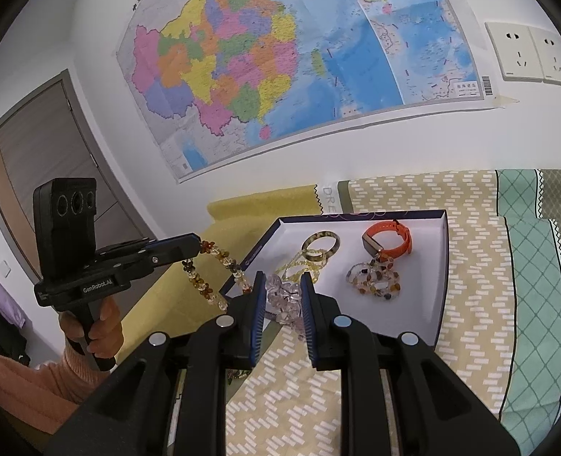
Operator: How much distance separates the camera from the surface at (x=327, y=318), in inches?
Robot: 3in
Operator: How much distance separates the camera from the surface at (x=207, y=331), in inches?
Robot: 3in
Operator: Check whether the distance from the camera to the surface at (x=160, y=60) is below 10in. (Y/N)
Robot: N
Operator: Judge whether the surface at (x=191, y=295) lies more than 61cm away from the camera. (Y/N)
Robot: N
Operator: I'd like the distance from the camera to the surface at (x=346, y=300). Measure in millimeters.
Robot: 250mm
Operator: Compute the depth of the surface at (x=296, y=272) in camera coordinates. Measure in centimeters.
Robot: 33cm
